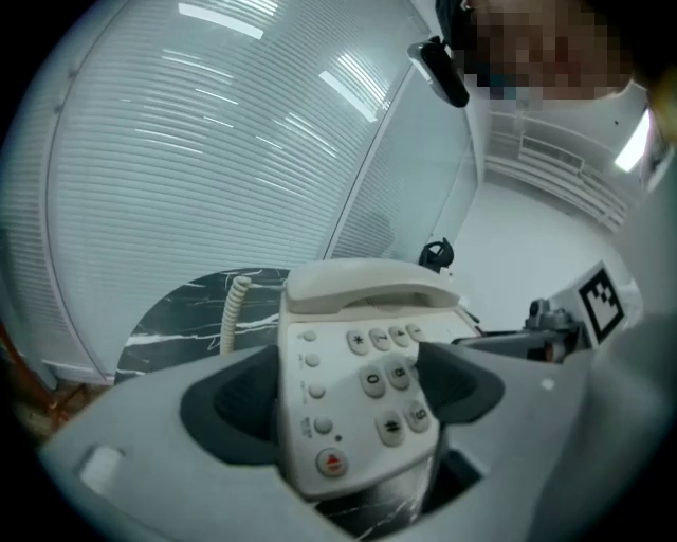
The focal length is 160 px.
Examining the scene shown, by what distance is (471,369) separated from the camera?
49 mm

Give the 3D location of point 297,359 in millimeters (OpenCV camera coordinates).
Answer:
(-24, 50, 81)

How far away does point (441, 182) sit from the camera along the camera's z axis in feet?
3.520

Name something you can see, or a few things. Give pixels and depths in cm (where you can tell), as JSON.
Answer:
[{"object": "coiled cord", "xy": [235, 308]}, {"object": "telephone", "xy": [360, 350], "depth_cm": 9.1}]

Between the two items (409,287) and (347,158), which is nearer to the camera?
(409,287)

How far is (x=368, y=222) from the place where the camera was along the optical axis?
0.789m

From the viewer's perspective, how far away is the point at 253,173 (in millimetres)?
398

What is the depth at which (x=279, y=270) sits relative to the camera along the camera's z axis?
0.580m

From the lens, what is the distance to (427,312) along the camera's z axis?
123 millimetres

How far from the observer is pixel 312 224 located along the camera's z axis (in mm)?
608

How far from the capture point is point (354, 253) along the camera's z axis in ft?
2.747

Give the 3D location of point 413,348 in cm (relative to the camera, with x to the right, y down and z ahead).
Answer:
(5.0, 5.5, 9.9)

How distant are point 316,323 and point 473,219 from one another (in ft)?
9.175

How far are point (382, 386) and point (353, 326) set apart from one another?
41mm

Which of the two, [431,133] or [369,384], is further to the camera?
[431,133]

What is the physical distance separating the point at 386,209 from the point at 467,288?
1971mm

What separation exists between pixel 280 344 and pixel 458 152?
5.966 ft

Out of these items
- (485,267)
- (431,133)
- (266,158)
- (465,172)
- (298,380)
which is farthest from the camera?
(485,267)
